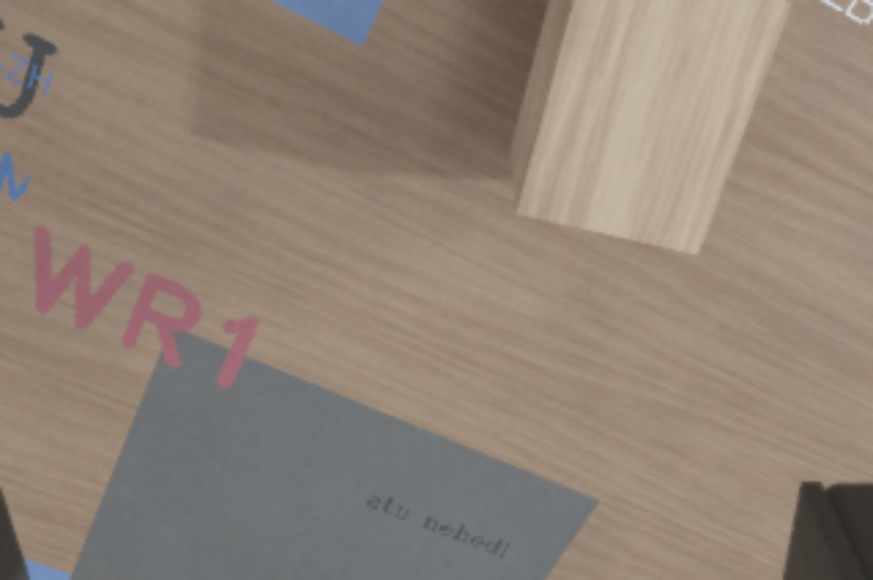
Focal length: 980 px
> How far in front of the end effector tip, along its axis, is the block? In inches, please. Use a full sentence.
The fingertips would draw level with the block after a forward move of 2.9 in.
> Estimate the distance from the fingertips to point (513, 556). In inches, please. Tell me briefly.
The distance from the fingertips to point (513, 556) is 5.6 in.
> how much distance between gripper fingers and point (102, 482)
In inches, please. Use a full sentence.
From the end effector fingertips to point (102, 482) it is 5.9 in.
> Which way in the onboard image, up or down, gets the tool pointing at the block? Use a full sentence.
In the wrist camera image, pointing straight at the block requires the gripper to move up.
